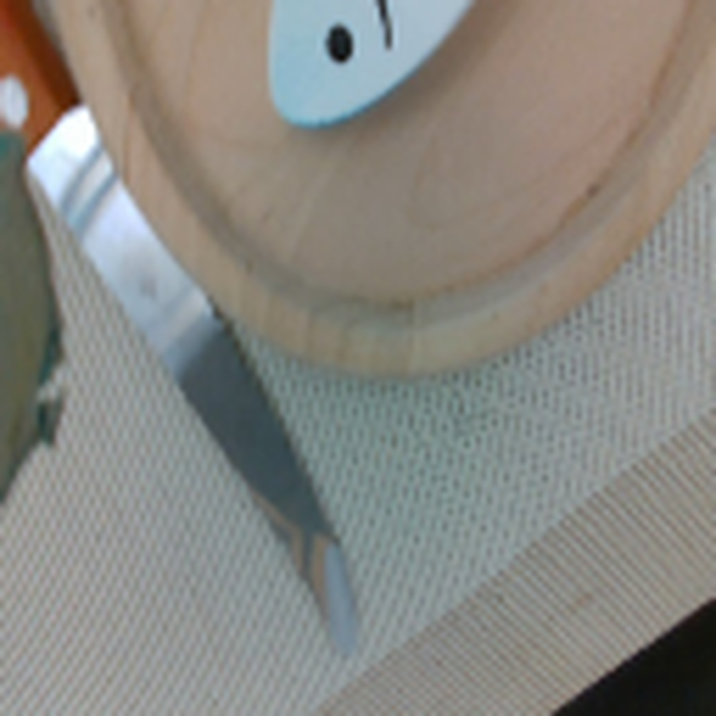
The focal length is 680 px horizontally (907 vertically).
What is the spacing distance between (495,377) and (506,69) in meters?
0.049

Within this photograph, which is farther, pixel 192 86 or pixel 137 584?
pixel 137 584

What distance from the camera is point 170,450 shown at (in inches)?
6.32

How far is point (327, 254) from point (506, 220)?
35 millimetres

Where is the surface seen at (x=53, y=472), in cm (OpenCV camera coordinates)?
(-7.3, 1.9, 16.4)

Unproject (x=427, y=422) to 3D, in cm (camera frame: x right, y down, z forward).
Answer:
(1.6, 1.0, 15.4)

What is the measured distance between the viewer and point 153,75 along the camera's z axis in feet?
0.389

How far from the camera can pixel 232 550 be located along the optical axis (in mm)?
169

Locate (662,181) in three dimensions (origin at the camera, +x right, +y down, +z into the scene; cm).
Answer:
(5.4, -2.4, 12.3)

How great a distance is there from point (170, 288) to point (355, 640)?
0.083 m

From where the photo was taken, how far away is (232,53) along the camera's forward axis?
0.119 meters

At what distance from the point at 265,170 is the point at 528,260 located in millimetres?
51

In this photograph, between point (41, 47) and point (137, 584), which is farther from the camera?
point (137, 584)

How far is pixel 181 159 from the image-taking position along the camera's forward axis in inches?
4.84

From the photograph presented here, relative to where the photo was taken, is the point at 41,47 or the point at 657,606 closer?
the point at 41,47

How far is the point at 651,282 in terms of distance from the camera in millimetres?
139

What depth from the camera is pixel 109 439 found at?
0.160 meters

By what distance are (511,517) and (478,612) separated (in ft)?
0.075

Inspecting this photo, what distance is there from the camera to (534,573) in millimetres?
166

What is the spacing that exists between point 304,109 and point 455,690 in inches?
4.79

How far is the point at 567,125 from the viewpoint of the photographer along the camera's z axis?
4.95 inches
